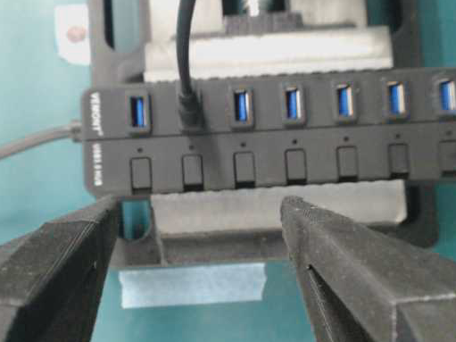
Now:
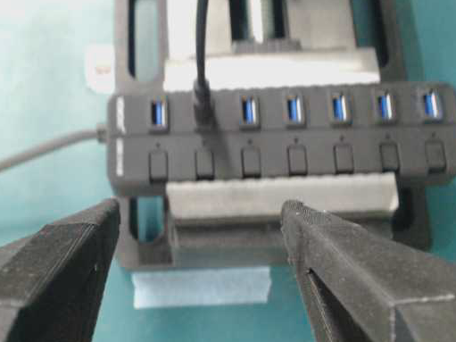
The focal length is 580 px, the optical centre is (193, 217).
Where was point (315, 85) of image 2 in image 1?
[317, 72]
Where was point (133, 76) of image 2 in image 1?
[111, 46]
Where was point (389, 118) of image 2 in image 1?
[400, 113]
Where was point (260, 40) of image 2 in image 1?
[255, 13]
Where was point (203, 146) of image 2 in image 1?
[191, 151]
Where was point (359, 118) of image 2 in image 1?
[366, 113]
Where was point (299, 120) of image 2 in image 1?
[299, 118]
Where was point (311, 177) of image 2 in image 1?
[311, 185]
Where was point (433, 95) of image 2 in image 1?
[451, 84]
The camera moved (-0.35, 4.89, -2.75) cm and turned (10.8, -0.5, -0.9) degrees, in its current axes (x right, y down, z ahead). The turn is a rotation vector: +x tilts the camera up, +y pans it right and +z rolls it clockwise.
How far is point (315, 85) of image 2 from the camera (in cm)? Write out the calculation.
In image 1: (317, 72)
Lens distortion: small
With the camera's turn undone = (317, 72) rotated by (-10.8, 0.5, 0.9) degrees = (320, 186)
Parallax in y = 186 - 85 = 101 px
Pixels from centre = 186 - 217 = -31 px
Depth = (focal length × move down - pixels from centre × move ahead) / parallax = (580 × 4.89 - (-31) × (-2.75)) / 101 = (2836.2 - 85.25) / 101 = 2750.95 / 101 = 27.2 cm
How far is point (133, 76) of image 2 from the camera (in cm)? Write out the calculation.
In image 1: (111, 46)
Lens distortion: small
With the camera's turn undone = (111, 46) rotated by (-10.8, 0.5, 0.9) degrees = (121, 159)
Parallax in y = 159 - 76 = 83 px
Pixels from centre = 159 - 217 = -58 px
Depth = (focal length × move down - pixels from centre × move ahead) / parallax = (580 × 4.89 - (-58) × (-2.75)) / 83 = (2836.2 - 159.5) / 83 = 2676.7 / 83 = 32.2 cm
